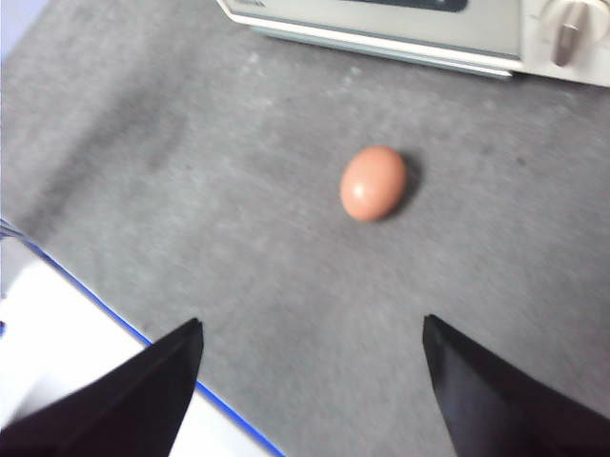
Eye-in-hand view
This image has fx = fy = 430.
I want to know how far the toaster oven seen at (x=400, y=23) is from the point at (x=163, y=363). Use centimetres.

approx. 31.8 centimetres

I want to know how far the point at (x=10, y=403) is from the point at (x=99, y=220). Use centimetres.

approx. 19.4 centimetres

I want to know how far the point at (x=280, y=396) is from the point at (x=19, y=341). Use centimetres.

approx. 30.1 centimetres

